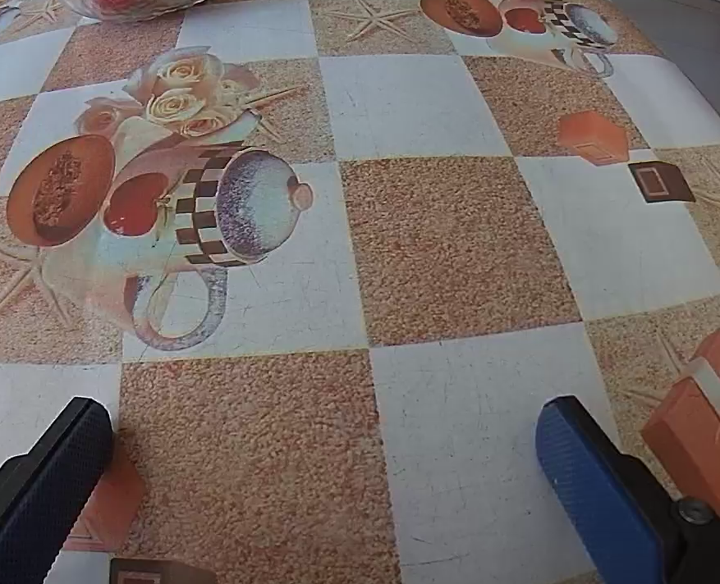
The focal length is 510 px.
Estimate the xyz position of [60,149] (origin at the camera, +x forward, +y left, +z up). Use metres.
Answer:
(0.175, 0.123, 0.057)

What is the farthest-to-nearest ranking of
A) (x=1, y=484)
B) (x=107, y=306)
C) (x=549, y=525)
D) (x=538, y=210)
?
(x=538, y=210)
(x=107, y=306)
(x=549, y=525)
(x=1, y=484)

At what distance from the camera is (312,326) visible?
5.58 inches

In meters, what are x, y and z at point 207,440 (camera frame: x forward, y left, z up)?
(0.122, 0.039, -0.039)

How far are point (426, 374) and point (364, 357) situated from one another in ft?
0.058

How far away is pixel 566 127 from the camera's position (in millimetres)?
198

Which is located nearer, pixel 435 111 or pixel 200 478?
pixel 200 478

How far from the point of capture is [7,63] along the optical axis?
21.3 centimetres

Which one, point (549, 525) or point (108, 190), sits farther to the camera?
point (108, 190)

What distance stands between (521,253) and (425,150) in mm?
55

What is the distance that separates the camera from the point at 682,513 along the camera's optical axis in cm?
7.0

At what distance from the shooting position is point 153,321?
13.8cm

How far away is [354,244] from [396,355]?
1.55 inches

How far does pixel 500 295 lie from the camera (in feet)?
0.496

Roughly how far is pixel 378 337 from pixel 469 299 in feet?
0.100

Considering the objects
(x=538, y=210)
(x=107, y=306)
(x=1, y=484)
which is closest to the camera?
(x=1, y=484)

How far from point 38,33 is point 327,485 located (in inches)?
11.69

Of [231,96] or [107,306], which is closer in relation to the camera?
[107,306]

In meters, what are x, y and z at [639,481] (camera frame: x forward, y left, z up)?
(0.081, -0.054, -0.037)

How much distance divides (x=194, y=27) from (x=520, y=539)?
0.864ft

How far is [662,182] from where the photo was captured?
0.186 metres

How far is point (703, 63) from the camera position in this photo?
1.334 metres

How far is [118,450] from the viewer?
0.385ft
